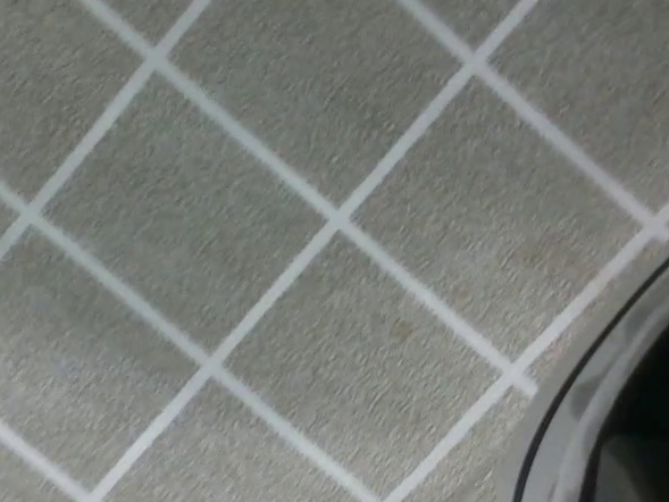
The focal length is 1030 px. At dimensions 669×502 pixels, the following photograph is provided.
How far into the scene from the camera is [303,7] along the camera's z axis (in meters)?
0.20

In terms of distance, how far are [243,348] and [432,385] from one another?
0.04m

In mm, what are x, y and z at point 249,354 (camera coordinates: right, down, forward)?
(-18, 21, 211)

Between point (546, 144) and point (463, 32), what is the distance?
0.03m

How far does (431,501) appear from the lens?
8.61 inches

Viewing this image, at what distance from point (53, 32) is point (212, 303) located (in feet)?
0.20

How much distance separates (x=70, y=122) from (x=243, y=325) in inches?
2.10

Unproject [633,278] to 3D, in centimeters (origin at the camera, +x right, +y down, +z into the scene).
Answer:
(5.9, 0.6, 21.1)

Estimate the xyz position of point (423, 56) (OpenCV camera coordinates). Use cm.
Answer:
(1.7, -3.7, 20.0)

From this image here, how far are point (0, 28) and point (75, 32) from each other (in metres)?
0.01

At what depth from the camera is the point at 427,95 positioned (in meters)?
0.20

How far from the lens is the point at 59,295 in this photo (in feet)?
0.68

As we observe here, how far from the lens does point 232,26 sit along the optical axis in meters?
0.20

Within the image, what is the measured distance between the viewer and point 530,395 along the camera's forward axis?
0.21 m

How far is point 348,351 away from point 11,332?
6.9 cm

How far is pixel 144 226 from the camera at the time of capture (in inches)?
8.05

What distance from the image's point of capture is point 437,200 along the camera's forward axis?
0.676 ft

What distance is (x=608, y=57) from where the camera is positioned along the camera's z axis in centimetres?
20.2
